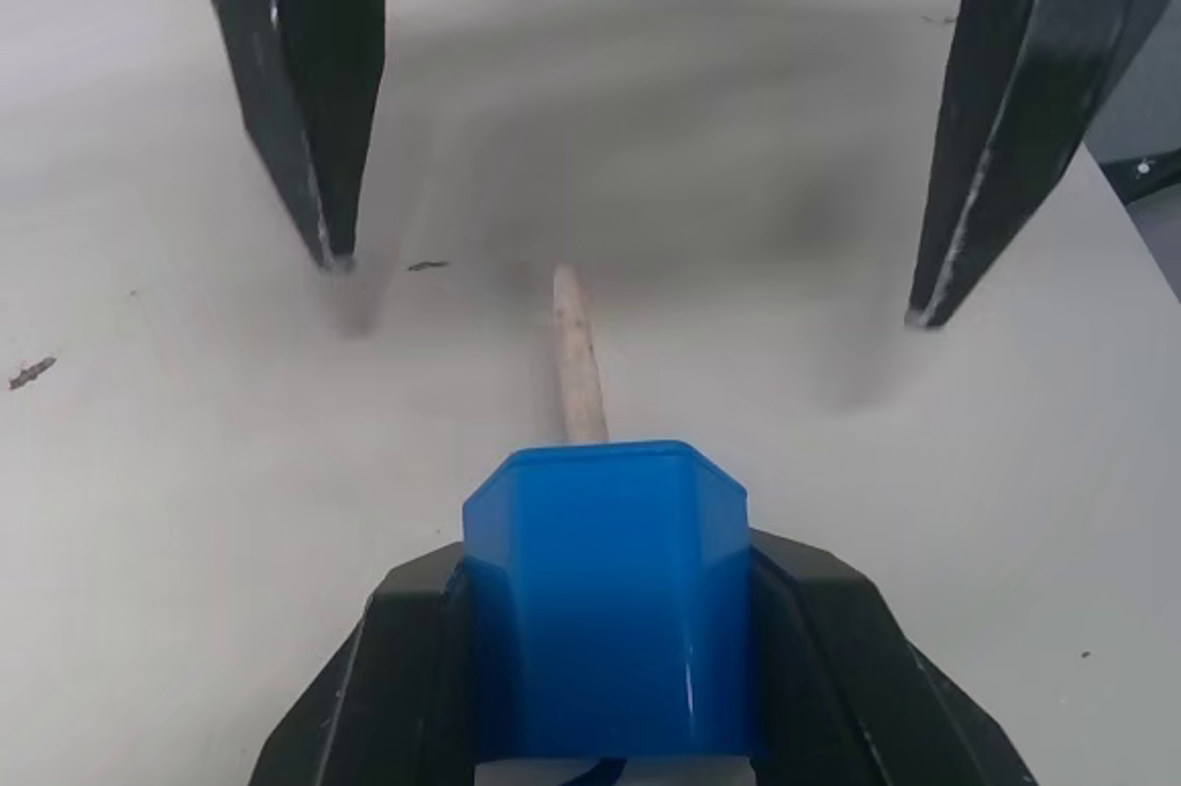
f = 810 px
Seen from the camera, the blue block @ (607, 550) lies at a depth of 7.8 centimeters.
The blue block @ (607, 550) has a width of 2.8 centimeters.
